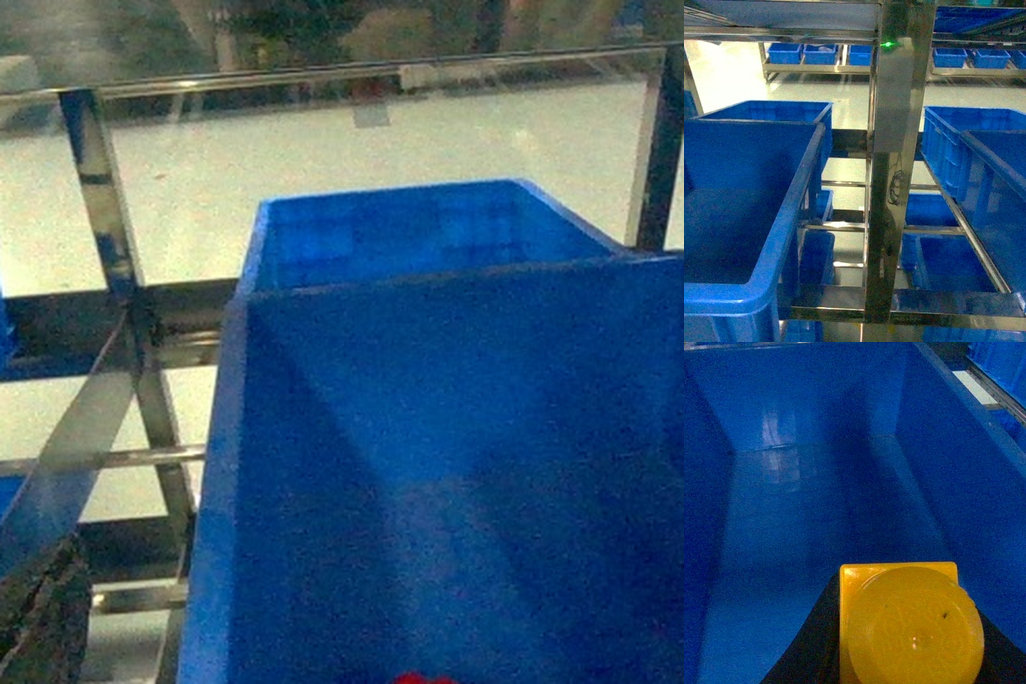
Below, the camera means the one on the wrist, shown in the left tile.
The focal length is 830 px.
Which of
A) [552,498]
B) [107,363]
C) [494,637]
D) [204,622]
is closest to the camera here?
[204,622]

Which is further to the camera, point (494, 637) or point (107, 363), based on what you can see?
point (107, 363)

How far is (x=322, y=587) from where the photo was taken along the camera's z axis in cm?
55.4

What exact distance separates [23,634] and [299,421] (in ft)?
1.808

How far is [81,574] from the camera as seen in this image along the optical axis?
94mm

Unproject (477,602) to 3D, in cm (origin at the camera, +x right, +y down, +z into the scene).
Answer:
(8.8, 17.1, 53.2)

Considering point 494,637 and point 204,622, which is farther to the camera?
point 494,637

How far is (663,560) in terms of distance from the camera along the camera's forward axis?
55.3 cm

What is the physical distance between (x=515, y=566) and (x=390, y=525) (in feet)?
0.324

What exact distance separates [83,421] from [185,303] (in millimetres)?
298

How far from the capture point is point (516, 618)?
0.515 meters

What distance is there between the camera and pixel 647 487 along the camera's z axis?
0.626 m

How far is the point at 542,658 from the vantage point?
48.4 cm

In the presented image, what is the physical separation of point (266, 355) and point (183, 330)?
506 millimetres

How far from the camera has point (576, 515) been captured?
1.986ft

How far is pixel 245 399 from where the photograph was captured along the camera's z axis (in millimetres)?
460

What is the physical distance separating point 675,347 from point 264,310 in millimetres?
316

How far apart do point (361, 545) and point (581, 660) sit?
176 millimetres

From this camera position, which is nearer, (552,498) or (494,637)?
(494,637)

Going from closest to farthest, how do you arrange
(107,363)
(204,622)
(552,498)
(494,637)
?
(204,622) → (494,637) → (552,498) → (107,363)

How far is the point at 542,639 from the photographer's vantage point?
49.8cm

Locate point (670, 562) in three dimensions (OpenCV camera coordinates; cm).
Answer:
(22.2, 15.0, 55.0)

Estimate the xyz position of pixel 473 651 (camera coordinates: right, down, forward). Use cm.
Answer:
(7.9, 18.9, 49.3)
